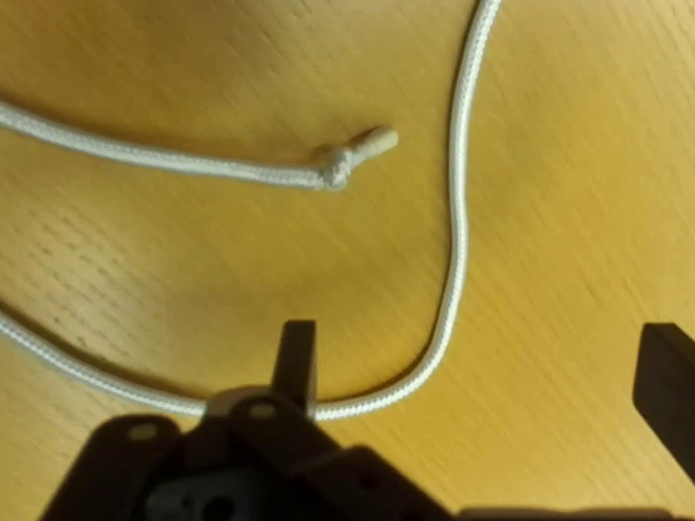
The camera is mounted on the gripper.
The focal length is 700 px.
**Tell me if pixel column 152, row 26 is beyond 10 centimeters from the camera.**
yes

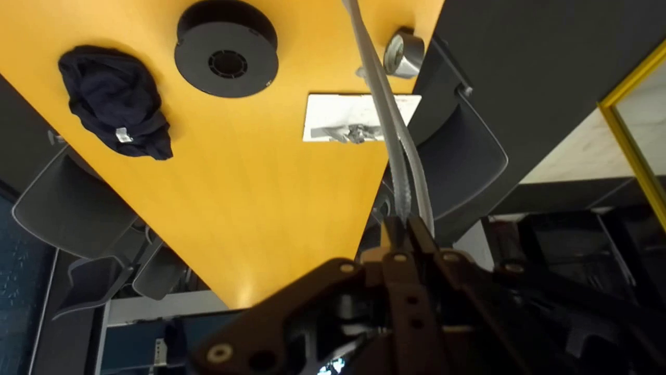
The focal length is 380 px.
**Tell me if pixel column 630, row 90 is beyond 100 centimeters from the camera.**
yes

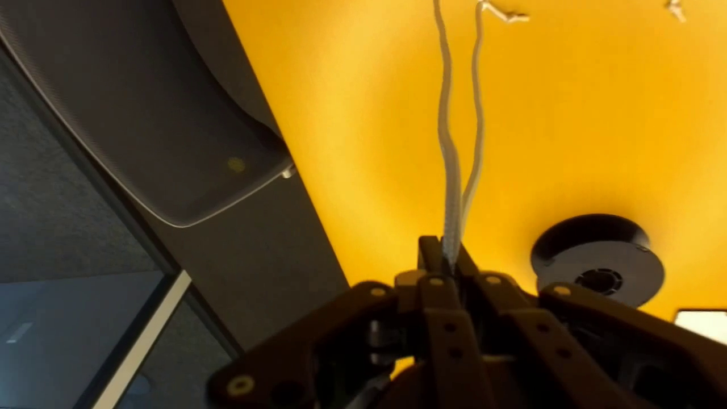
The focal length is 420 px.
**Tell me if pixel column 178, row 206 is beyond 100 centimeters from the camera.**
no

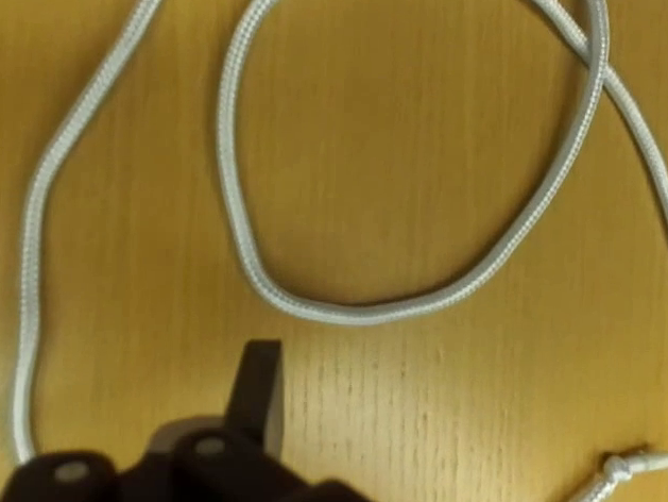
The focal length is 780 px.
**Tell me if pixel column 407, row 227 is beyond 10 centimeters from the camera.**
yes

